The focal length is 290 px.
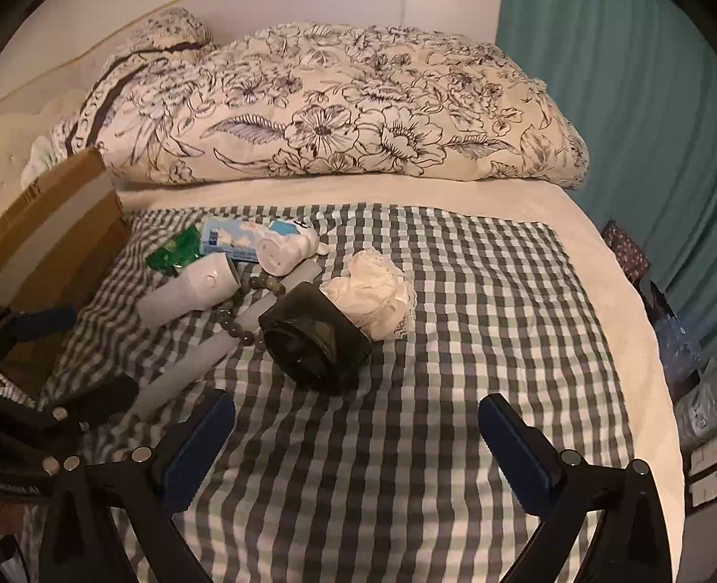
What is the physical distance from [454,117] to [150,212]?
490mm

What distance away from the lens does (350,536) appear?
12.7 cm

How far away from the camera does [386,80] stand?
400 millimetres

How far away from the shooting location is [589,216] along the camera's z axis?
3.877 ft

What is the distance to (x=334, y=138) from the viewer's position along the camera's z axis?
1.224 feet

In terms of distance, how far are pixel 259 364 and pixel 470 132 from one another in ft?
1.413

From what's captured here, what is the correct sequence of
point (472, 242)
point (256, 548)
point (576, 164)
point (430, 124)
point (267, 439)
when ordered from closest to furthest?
point (256, 548) → point (267, 439) → point (472, 242) → point (430, 124) → point (576, 164)

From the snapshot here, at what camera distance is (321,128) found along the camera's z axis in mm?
369

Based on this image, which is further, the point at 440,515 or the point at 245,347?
the point at 245,347

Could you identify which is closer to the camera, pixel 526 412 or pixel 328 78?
pixel 526 412

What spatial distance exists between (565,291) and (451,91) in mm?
361

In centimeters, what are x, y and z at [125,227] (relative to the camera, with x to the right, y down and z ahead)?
(-32.8, -9.7, 31.1)

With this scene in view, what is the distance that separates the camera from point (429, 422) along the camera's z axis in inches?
7.14

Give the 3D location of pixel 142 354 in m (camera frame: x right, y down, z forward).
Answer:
(-0.192, 0.053, 0.205)

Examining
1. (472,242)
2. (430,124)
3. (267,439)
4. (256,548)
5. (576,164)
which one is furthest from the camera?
(576,164)

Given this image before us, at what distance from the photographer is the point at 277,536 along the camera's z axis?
4.81 inches

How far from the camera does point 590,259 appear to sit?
0.302 meters

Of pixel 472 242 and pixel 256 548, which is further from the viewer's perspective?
pixel 472 242

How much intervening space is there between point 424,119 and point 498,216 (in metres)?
0.178

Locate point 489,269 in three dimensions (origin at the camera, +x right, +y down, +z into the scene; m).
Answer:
(0.130, -0.023, 0.271)

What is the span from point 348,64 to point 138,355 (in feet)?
1.873

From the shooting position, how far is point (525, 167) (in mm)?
416

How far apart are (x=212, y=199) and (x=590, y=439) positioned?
526 millimetres
